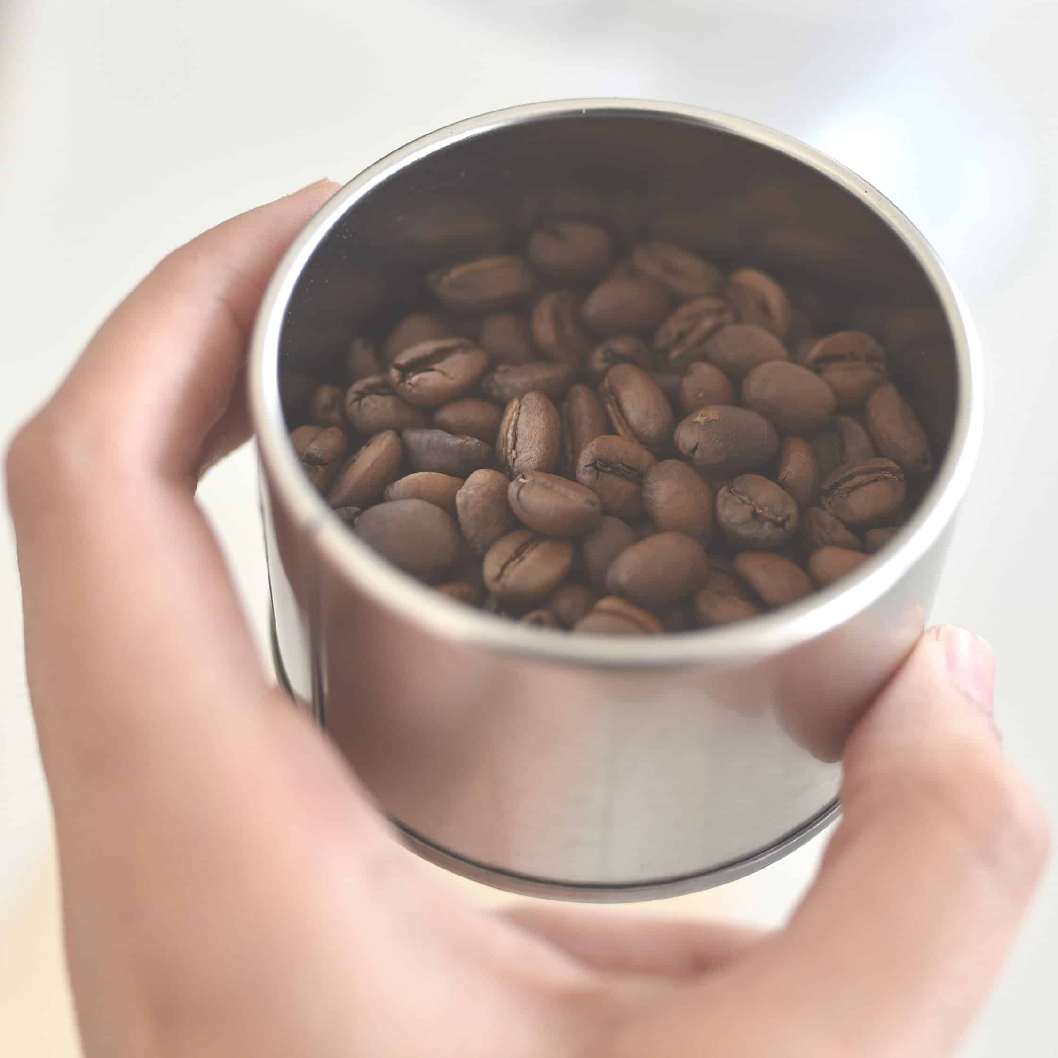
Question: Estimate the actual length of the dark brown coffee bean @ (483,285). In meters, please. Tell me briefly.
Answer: My estimate is 0.012 m.

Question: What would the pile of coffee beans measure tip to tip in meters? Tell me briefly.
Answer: I make the pile of coffee beans about 0.071 m.

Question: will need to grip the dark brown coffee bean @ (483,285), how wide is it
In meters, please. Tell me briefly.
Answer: Somewhere near 0.006 m.

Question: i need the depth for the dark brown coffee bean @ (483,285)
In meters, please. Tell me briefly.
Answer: Looks like 0.230 m.

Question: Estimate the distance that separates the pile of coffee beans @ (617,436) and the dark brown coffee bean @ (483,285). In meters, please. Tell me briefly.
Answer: Best guess: 0.027 m.

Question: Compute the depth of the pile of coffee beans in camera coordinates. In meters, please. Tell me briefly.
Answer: I'd say 0.218 m.

